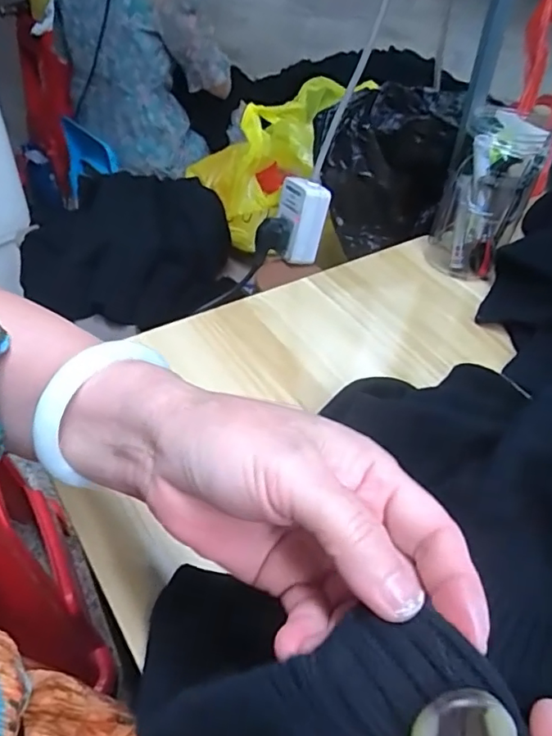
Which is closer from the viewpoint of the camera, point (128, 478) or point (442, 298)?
point (128, 478)

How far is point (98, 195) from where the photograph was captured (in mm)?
874

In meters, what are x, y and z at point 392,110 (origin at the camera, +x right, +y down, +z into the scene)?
(0.124, -0.273, 0.596)

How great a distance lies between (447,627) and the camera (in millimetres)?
154

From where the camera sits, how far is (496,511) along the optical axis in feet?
1.132

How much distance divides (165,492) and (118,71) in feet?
4.782

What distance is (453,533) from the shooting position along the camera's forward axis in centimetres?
17.9

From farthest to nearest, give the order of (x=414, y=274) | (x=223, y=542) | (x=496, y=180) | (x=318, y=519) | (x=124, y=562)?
1. (x=414, y=274)
2. (x=496, y=180)
3. (x=124, y=562)
4. (x=223, y=542)
5. (x=318, y=519)

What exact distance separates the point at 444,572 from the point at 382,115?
543 mm

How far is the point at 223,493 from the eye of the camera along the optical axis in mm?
173

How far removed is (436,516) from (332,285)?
0.421m

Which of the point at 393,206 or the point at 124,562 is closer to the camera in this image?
the point at 124,562

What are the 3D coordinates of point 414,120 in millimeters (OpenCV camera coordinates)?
(147, -263, 601)

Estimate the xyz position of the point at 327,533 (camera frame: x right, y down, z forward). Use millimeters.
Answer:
(15, 48, 160)

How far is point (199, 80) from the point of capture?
55.65 inches

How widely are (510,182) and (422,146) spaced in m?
0.127

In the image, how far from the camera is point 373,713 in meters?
0.142

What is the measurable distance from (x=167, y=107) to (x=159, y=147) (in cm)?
10.7

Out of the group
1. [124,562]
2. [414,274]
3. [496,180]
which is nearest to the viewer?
[124,562]

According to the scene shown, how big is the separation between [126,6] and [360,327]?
1.146 metres

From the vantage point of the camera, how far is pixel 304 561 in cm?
19.7

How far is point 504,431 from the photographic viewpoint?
0.350 m

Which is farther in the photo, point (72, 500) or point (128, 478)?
point (72, 500)
